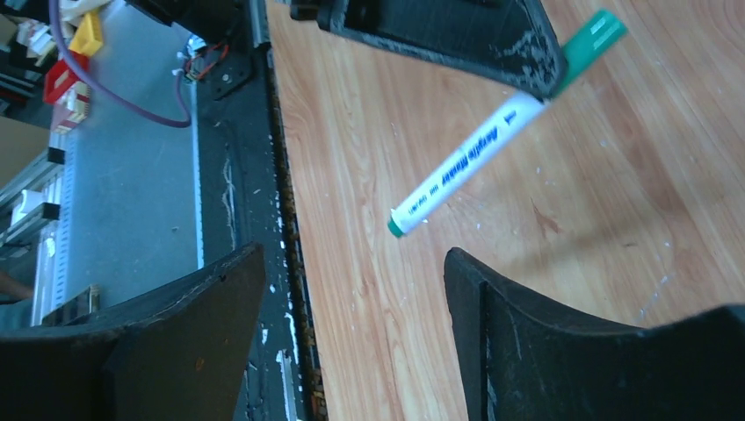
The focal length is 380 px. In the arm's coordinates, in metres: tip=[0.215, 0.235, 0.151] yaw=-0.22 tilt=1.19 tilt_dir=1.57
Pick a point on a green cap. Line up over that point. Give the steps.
Green cap: pixel (593, 40)
Where the gripper would land: (458, 276)
Offset right in the picture ≈ 0.092 m
Offset up in the picture ≈ 0.065 m
Picture right, in the arm's axes = (cos(yaw), sin(yaw)) = (cos(-0.22), sin(-0.22)) = (0.976, -0.218)
Picture up, in the arm's axes = (-sin(yaw), cos(yaw)) = (0.218, 0.976)
Move = offset right × picture right + offset up × picture up = 0.092 × (0.976, -0.218) + 0.065 × (0.218, 0.976) = (0.104, 0.043) m
Target = tip + move = (0.215, 0.235) + (0.104, 0.043) = (0.319, 0.278) m
Distance to move = √(0.104² + 0.043²) = 0.113 m
Lined up before the move (within 0.02 m)? 0.113 ≥ 0.02, so no
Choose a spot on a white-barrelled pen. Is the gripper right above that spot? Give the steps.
White-barrelled pen: pixel (474, 162)
Where the gripper would land: (458, 276)
Offset right in the picture ≈ 0.046 m
Offset up in the picture ≈ 0.036 m
Picture right, in the arm's axes = (cos(yaw), sin(yaw)) = (cos(-0.22), sin(-0.22)) = (0.976, -0.218)
Picture up, in the arm's axes = (-sin(yaw), cos(yaw)) = (0.218, 0.976)
Move = offset right × picture right + offset up × picture up = 0.046 × (0.976, -0.218) + 0.036 × (0.218, 0.976) = (0.053, 0.025) m
Target = tip + move = (0.215, 0.235) + (0.053, 0.025) = (0.268, 0.260) m
Distance to move = √(0.053² + 0.025²) = 0.059 m
Lined up (within 0.02 m)? 0.059 ≥ 0.02, so no
